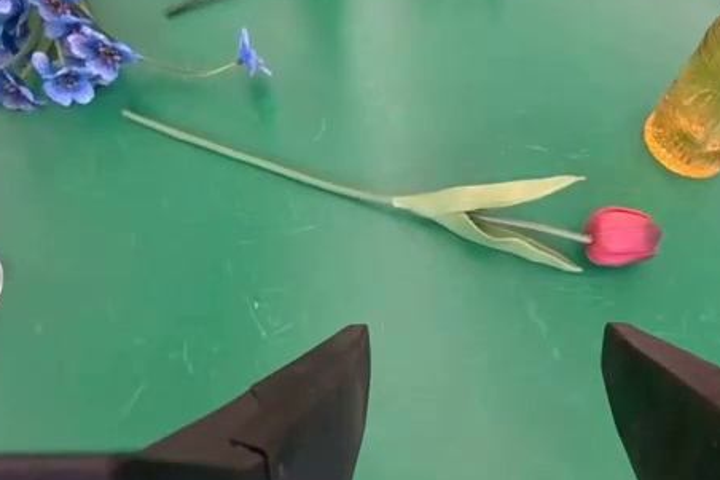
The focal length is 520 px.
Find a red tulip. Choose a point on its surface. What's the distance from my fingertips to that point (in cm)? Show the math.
Where the fingertips would meet: at (481, 352), depth: about 10.9 cm
Red tulip: at (625, 233), depth: about 29.5 cm
Forward = object depth - fingertip depth = 29.5 - 10.9 = 18.6 cm
Right of the fingertips: about 10.1 cm
Down from the fingertips: about -3.6 cm
Straight-line distance = sqrt(forward^2 + right^2 + down^2) = sqrt(18.6^2 + 10.1^2 + (-3.6)^2) = 21.5 cm
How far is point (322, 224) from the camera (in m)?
0.302
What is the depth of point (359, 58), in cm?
36.9
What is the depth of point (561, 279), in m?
0.307
